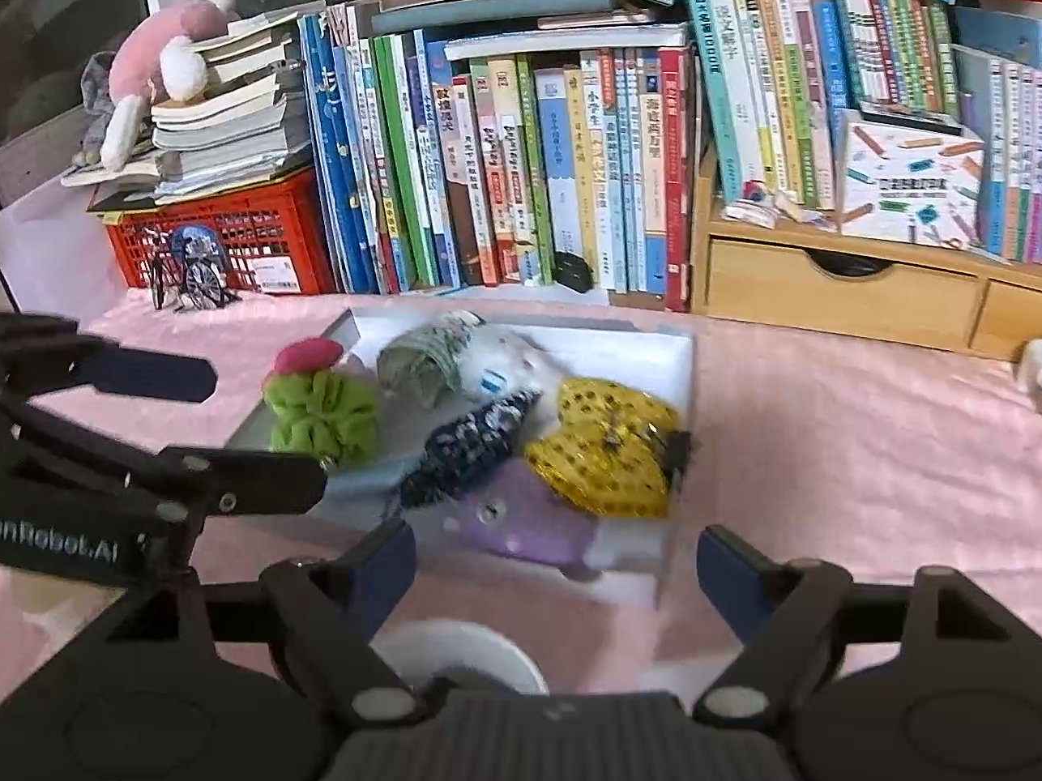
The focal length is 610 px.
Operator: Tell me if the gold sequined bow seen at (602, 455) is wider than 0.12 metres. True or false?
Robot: false
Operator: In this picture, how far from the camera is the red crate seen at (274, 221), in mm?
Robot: 552 millimetres
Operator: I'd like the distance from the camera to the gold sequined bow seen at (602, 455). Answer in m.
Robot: 0.327 metres
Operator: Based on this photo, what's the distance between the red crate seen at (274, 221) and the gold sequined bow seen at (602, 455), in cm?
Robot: 43.9 centimetres
